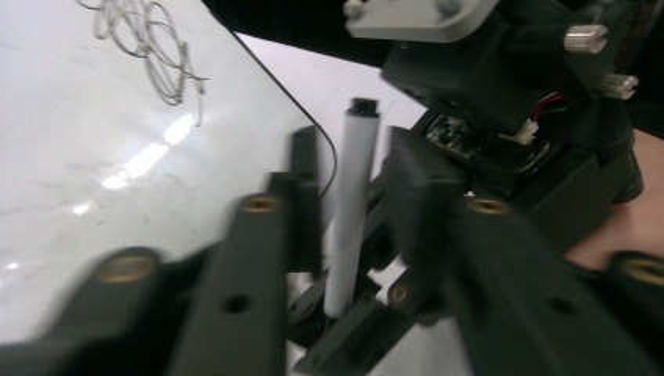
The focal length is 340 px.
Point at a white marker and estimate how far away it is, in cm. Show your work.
Position in the image: (350, 195)
Edges: (333, 205), (366, 210)
Span in pixels = sqrt((366 - 333)**2 + (210 - 205)**2) = 33 px
Physical span ~ 1.1 cm
Distance = focal length * physical span / span in pixels = 340 * 1.1 / 33 = 11.3 cm
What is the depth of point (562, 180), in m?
0.102
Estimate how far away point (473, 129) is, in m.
0.120
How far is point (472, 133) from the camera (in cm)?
12.0
